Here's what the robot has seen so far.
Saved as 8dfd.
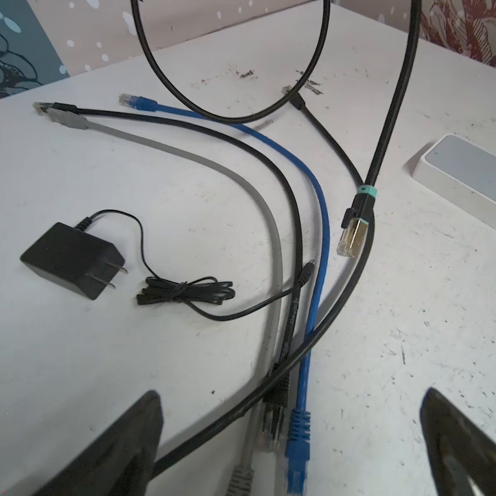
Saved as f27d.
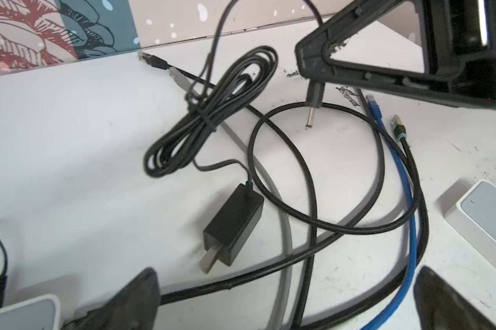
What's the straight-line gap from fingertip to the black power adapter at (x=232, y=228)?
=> 0.115 m
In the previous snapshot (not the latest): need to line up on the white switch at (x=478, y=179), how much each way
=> 0.186 m to the right and 0.017 m up
